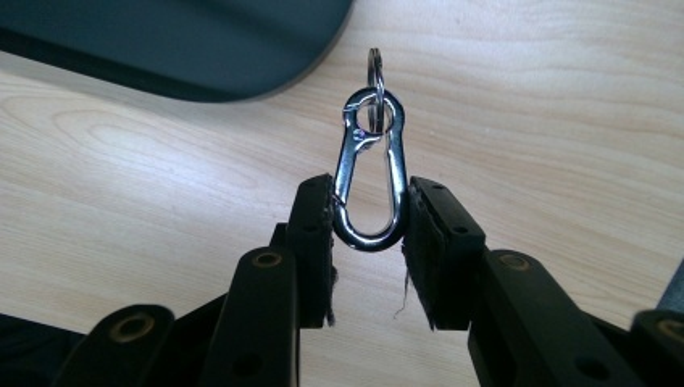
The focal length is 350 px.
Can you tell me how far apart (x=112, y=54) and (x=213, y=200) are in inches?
3.94

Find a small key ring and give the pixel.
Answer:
(375, 71)

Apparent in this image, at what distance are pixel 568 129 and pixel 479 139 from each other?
0.053 metres

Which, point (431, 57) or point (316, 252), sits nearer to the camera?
point (316, 252)

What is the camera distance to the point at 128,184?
21.6 centimetres

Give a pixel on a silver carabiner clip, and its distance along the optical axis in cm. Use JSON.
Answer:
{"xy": [370, 173], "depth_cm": 21.4}

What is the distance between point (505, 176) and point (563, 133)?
0.042 meters

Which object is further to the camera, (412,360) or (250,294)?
(412,360)

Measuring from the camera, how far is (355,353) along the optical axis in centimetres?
24.2

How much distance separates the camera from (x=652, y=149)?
0.210 meters

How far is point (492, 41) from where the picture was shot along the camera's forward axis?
0.197 m

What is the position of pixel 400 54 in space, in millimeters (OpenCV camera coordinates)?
(34, -80, 198)

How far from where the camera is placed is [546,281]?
0.067 m

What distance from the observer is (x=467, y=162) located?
212mm

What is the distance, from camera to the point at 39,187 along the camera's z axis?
218 mm

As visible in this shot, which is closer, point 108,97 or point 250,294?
point 250,294

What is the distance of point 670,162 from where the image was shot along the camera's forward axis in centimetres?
21.2

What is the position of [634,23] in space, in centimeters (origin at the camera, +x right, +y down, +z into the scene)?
(16.4, -9.6, 19.4)

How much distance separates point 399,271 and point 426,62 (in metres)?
0.130
